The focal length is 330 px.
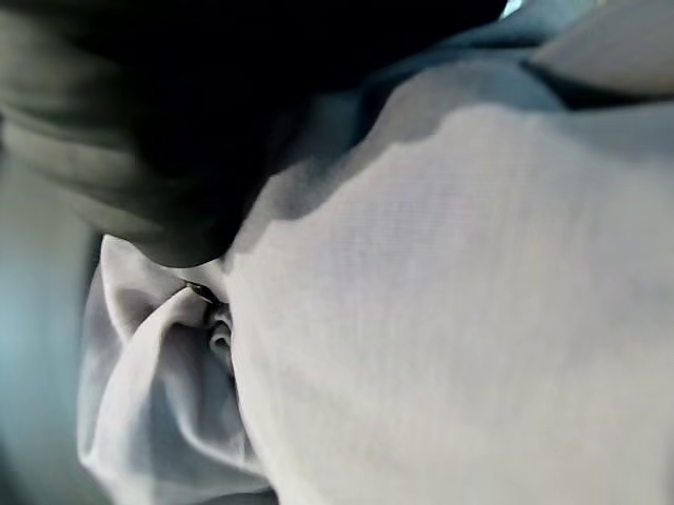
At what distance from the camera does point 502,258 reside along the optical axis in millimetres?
62

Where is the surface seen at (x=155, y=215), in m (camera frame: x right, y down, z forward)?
(-0.034, -0.011, 0.069)

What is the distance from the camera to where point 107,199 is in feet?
0.21

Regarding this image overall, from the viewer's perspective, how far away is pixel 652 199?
5.0 cm

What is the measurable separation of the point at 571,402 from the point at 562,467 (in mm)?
16

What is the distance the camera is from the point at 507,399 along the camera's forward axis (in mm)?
62

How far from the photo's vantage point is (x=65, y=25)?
38 millimetres

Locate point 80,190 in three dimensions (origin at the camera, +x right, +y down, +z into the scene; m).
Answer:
(-0.045, -0.014, 0.062)

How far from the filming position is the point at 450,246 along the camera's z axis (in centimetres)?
6.5

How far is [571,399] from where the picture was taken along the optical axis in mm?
58

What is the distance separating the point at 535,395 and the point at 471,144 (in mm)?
47

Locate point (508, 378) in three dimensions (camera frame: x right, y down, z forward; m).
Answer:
(0.035, 0.021, 0.062)

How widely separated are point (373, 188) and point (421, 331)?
1.22 inches

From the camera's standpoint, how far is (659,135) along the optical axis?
0.05 metres

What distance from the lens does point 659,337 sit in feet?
0.17

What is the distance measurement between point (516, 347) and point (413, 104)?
0.05 metres

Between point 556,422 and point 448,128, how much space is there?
0.190 feet
